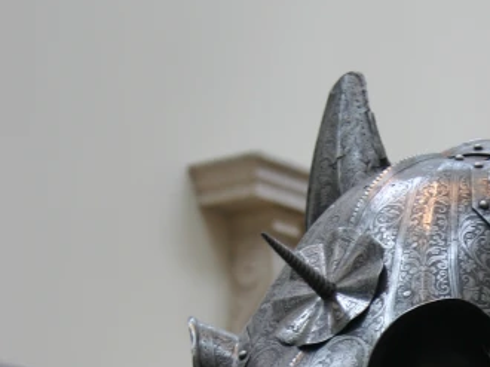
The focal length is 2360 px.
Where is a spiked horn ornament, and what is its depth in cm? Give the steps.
Position in the image: (328, 284)
Opposite edges: (284, 342), (367, 235)
Span in the image = sqrt((367 - 284)^2 + (342 - 235)^2) = 135 px
Physical span ≈ 10.4 cm
Depth = focal length * physical span / span in the image = 2360 * 10.4 / 135 = 181.8 cm
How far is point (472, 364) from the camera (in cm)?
176.7
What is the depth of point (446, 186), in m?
1.86
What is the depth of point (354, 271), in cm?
180.2
